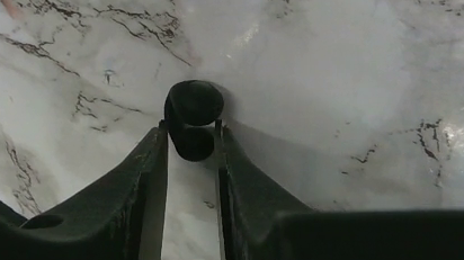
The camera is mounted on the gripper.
Lengthwise, the small black earbud at 195,101 comes in at around three centimetres.
Relative to the camera, the small black earbud at 195,101 sits at a depth of fifteen centimetres.
